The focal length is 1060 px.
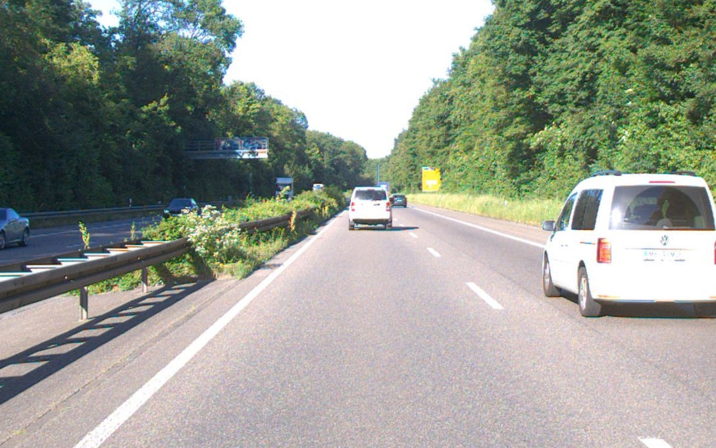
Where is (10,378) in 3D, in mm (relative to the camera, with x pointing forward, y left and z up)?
(9372, 3021, -1278)

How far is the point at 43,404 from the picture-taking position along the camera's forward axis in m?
7.90

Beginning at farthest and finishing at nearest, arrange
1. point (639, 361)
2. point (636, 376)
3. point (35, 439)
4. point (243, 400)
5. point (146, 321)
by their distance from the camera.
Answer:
1. point (146, 321)
2. point (639, 361)
3. point (636, 376)
4. point (243, 400)
5. point (35, 439)

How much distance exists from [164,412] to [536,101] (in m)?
63.2

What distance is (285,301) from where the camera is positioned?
49.3 feet

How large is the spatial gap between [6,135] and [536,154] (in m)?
33.1

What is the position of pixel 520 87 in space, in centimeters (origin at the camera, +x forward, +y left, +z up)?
(6718, -1038, 826)

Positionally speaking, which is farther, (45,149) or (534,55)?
(534,55)

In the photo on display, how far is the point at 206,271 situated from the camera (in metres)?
20.1

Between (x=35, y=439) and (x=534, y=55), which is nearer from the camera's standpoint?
(x=35, y=439)

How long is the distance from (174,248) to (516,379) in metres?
11.5

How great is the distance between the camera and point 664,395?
26.7 feet

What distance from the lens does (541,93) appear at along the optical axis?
222 ft

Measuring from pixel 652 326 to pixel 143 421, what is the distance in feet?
23.7

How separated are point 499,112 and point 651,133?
2768 cm

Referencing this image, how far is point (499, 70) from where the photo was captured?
7358 centimetres

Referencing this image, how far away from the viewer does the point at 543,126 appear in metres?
71.4

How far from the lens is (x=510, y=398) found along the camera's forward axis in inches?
317

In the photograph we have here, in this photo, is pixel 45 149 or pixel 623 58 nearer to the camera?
pixel 623 58

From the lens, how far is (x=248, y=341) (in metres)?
10.9

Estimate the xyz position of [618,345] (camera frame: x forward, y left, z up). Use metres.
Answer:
(10.81, -2.66, -1.18)

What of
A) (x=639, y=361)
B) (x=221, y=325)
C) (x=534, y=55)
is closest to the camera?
(x=639, y=361)

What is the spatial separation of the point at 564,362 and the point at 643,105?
128 ft
